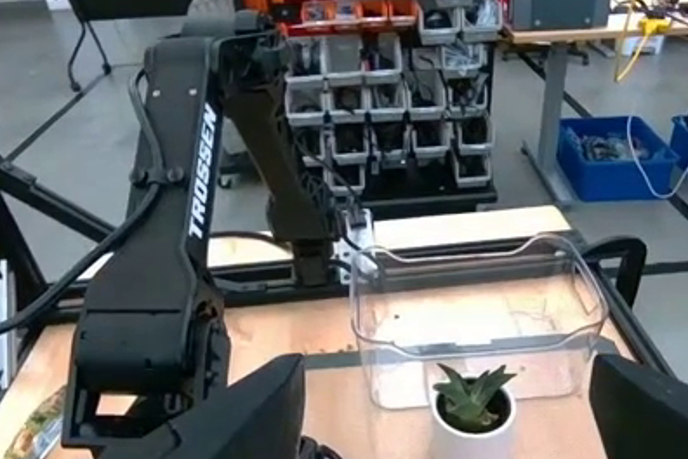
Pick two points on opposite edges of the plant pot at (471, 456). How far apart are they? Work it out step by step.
Physical span ≈ 7.2 cm
Opposite edges: (433, 437), (515, 437)
Apparent span = 515 - 433 = 82 px
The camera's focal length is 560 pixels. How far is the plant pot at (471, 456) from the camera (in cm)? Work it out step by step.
Depth = focal length · physical span / apparent span = 560 · 7.2 / 82 = 49.2 cm
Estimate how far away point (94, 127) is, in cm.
356.3
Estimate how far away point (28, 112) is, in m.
3.753
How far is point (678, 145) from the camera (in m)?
2.794
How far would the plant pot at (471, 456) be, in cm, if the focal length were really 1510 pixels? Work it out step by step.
Depth = focal length · physical span / apparent span = 1510 · 7.2 / 82 = 132.6 cm
